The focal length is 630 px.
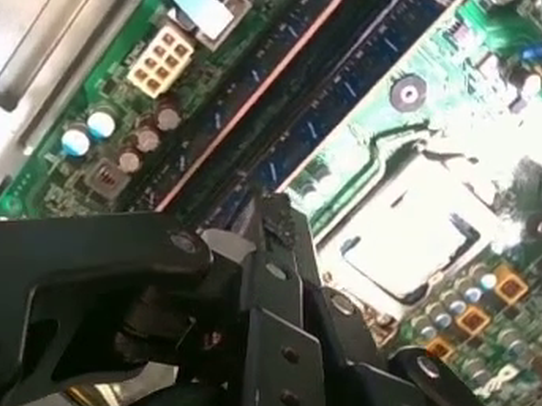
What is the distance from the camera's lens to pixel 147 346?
10.6 cm

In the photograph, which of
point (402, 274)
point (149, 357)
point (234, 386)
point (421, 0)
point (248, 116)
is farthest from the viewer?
point (402, 274)

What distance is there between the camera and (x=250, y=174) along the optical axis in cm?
19.2

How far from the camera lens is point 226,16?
0.539 feet

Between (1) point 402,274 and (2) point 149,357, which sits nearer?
(2) point 149,357

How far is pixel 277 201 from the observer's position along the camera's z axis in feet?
0.510

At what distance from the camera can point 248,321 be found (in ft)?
0.307

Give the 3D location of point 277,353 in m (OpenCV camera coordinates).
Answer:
(0.001, 0.022, 0.089)

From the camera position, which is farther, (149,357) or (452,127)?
(452,127)

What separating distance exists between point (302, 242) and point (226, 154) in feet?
0.210

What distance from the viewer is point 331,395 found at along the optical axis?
0.330 ft

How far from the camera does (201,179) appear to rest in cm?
20.0

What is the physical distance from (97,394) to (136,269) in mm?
154

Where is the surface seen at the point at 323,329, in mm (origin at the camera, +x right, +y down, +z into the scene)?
(9, 23, 113)

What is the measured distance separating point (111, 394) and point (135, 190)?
0.282 feet

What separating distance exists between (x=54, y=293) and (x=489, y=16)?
16.1 cm

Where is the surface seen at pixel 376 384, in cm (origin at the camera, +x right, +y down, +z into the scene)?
(1.6, 2.8, 9.4)

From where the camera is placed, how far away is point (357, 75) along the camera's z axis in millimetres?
173

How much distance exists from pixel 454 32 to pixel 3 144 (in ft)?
0.478

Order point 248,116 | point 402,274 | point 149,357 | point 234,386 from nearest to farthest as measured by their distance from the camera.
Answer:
point 234,386 → point 149,357 → point 248,116 → point 402,274

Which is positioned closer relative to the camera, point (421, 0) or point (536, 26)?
point (421, 0)

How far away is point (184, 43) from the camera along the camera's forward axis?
0.175 m

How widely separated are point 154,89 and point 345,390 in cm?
11.5
